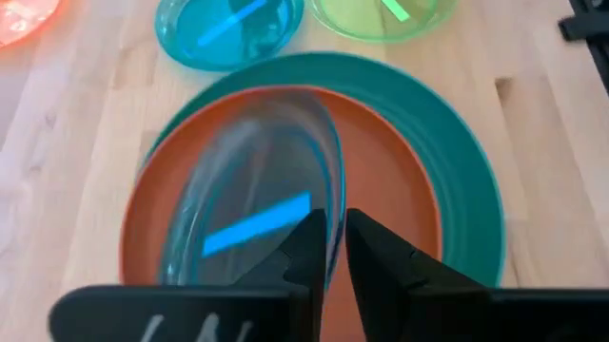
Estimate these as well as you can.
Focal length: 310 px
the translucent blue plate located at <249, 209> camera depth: 209 mm.
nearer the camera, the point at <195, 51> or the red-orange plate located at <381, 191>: The red-orange plate located at <381, 191>.
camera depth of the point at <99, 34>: 344 mm.
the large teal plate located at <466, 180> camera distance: 214 mm.
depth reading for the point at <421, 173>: 189 mm.
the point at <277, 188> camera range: 210 mm.
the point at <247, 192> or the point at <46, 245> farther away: The point at <46, 245>.
